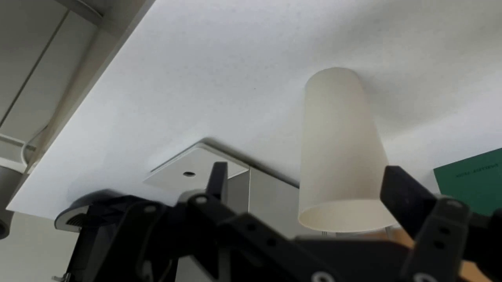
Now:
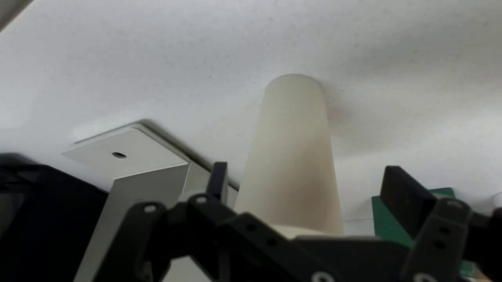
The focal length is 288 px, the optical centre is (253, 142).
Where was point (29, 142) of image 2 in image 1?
[115, 177]
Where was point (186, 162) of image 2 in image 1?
[246, 169]
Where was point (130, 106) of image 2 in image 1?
[192, 129]
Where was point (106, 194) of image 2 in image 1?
hidden
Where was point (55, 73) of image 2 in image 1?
[131, 114]
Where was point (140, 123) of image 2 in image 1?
[202, 142]
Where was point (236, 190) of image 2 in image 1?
[298, 188]
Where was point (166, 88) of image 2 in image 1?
[219, 107]
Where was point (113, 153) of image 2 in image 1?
[184, 173]
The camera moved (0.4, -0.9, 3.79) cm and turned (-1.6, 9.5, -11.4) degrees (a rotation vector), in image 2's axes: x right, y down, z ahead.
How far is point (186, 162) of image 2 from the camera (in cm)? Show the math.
Same point in image 1: (246, 169)
Lens distortion: small
Without the rotation = (246, 169) rotated by (1.6, -9.5, 11.4) degrees = (193, 155)
Disparity in x = 193 - 186 = 7 px, too small to triangulate
Estimated depth ~ 41.3 cm
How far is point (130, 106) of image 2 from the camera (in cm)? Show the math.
Same point in image 1: (192, 129)
Lens distortion: small
Without the rotation = (192, 129) rotated by (1.6, -9.5, 11.4) degrees = (145, 103)
Disparity in x = 145 - 130 = 15 px
Pixels from centre = 145 - 253 = -108 px
Depth = (focal length * move right - pixels from centre * move ahead) / disparity = (288 * 0.4 - (-108) * 3.79) / 15 = (115.2 - (-409.32)) / 15 = 524.52 / 15 = 35.0 cm
